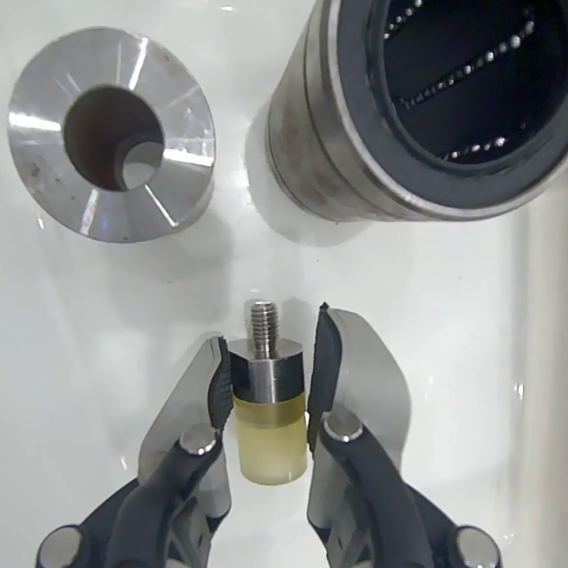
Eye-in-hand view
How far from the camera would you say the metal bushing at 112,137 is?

About 8.8 cm.

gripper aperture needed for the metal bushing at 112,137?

About 3.7 cm across.

